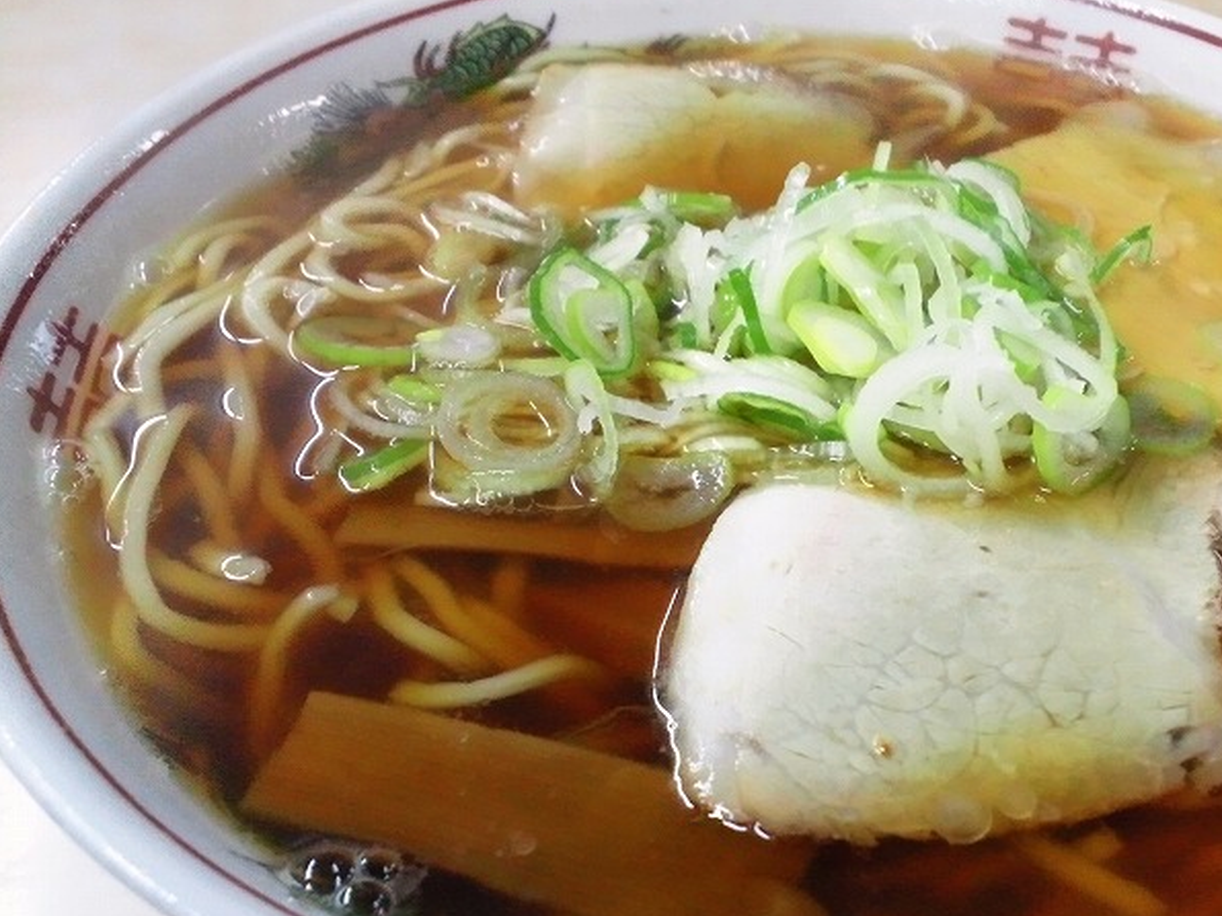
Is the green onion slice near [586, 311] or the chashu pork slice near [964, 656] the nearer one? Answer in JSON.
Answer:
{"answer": "chashu pork slice"}
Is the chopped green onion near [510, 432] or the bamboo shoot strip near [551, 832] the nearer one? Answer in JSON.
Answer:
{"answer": "bamboo shoot strip"}
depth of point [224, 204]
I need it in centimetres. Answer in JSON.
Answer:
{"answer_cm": 24.6}
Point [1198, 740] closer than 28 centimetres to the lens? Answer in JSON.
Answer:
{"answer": true}
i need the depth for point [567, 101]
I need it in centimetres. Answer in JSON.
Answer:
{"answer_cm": 26.2}
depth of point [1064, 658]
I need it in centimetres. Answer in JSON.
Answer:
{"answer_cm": 18.9}
